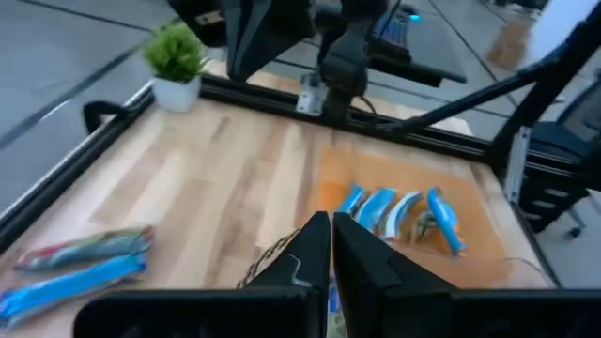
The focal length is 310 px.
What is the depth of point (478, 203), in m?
0.464
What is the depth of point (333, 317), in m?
0.333
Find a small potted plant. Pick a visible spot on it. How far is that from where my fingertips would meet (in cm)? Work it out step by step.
Where the fingertips would meet: at (331, 225), depth ≈ 11.0 cm
Small potted plant: at (174, 50), depth ≈ 50.9 cm
Ahead = object depth - fingertip depth = 50.9 - 11.0 = 39.9 cm
Right of the fingertips ≈ -22.8 cm
Down from the fingertips ≈ -22.4 cm
Distance = √(ahead² + right² + down²) = √(39.9² + (-22.8)² + (-22.4)²) = 51.1 cm
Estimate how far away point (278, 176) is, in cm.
51.4
